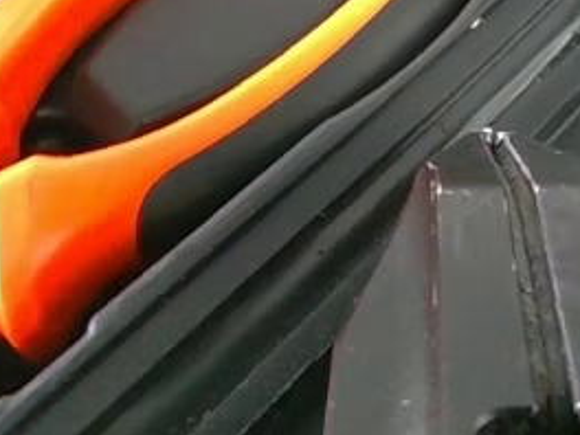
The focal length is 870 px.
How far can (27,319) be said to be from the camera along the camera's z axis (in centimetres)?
10.1

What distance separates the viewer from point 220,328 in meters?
0.097

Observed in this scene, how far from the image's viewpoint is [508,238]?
2.69 inches

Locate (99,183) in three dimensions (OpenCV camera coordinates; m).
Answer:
(-0.022, -0.004, 0.104)

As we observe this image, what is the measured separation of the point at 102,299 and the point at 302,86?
1.40 inches

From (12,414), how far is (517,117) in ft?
0.224

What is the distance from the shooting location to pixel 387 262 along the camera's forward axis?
0.074m

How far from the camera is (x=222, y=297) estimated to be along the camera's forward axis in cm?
9.8

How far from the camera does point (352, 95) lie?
0.368 ft

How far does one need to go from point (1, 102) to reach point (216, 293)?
0.041 m

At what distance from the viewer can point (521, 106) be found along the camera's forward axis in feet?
0.368

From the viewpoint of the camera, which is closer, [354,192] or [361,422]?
[361,422]

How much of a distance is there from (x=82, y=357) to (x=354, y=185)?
35 millimetres

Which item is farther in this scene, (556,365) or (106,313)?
(106,313)

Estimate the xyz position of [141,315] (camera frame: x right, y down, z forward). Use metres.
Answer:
(-0.015, 0.010, 0.097)

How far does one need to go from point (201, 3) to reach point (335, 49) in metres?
0.022

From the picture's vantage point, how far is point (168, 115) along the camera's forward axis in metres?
0.116

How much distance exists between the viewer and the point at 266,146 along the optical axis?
109 millimetres

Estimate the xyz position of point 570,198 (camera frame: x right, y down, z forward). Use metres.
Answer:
(0.024, -0.002, 0.072)

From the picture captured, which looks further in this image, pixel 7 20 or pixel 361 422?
pixel 7 20
